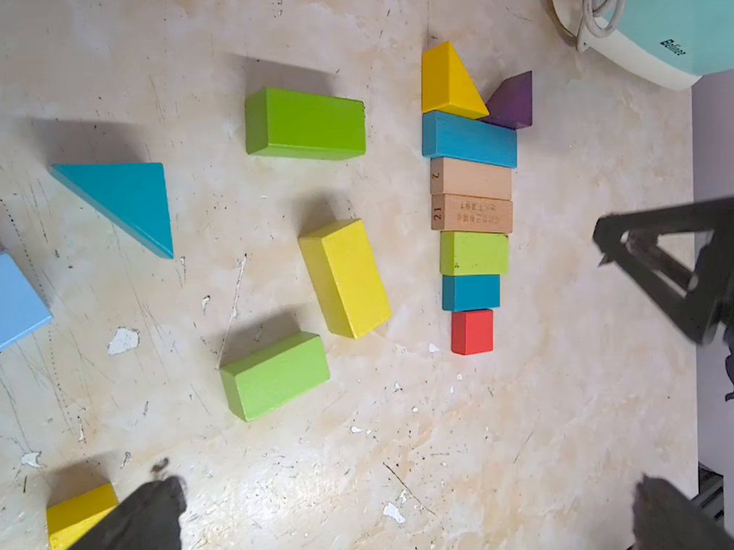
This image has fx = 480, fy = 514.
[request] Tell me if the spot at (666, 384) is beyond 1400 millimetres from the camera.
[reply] No
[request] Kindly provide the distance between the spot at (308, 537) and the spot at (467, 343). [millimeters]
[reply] Approx. 155 millimetres
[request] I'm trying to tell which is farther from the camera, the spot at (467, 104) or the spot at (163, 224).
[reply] The spot at (467, 104)
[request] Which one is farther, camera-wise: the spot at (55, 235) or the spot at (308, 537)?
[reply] The spot at (308, 537)
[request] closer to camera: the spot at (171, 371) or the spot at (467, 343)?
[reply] The spot at (171, 371)
